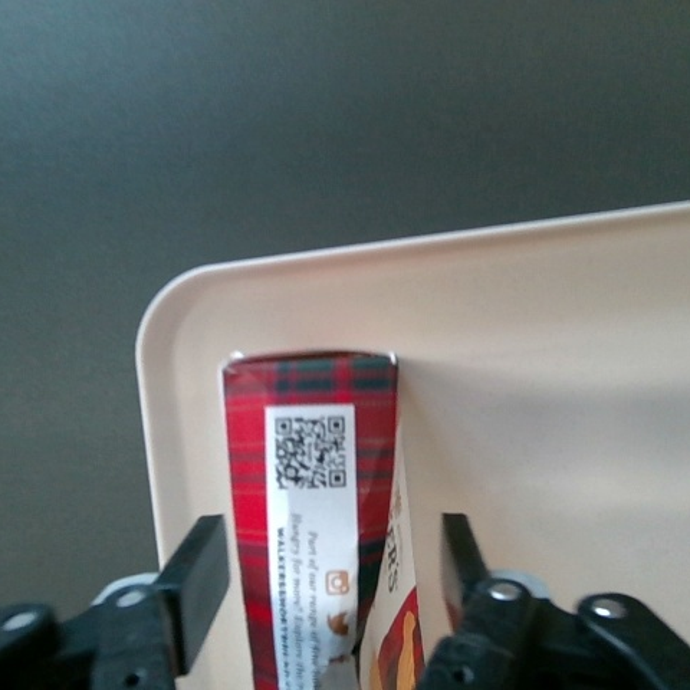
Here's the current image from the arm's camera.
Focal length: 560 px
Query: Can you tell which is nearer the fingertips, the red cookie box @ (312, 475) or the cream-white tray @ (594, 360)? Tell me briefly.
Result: That's the red cookie box.
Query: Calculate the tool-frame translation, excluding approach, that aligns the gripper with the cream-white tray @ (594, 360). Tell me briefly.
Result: You'd move 0.101 m right and 0.040 m up.
